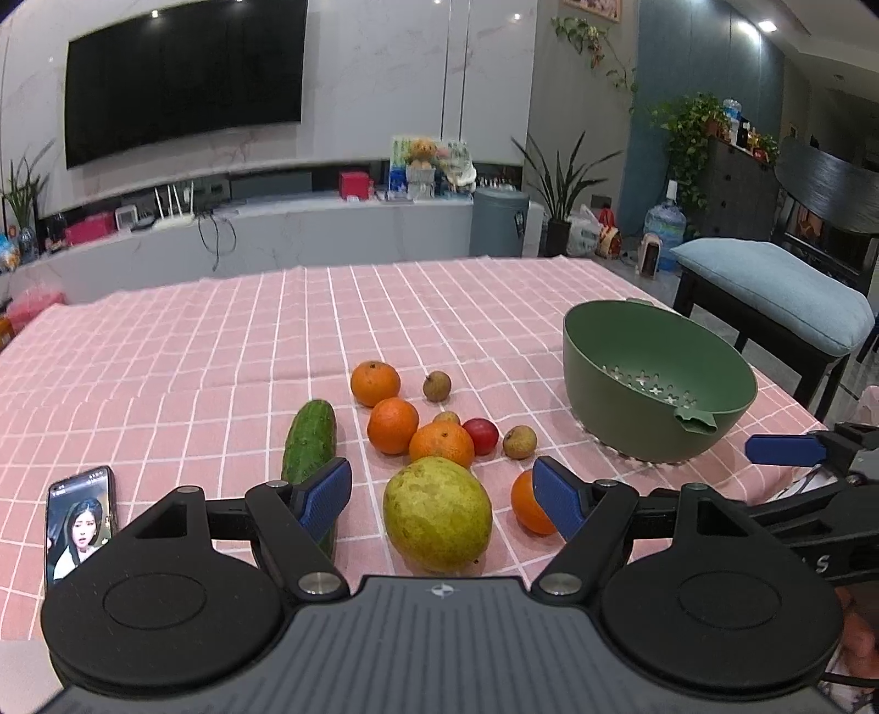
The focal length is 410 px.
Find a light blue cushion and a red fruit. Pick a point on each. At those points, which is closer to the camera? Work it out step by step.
Light blue cushion: at (767, 263), depth ≈ 62.6 cm
Red fruit: at (483, 432), depth ≈ 31.9 cm
Comparison: 31.9 < 62.6
Closer: red fruit
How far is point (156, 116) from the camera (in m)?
1.255
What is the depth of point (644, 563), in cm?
6.1
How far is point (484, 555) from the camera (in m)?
0.248
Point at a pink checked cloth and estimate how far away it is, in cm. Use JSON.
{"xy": [178, 385], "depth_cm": 37.3}
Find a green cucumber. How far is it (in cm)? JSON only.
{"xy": [309, 447], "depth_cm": 27.3}
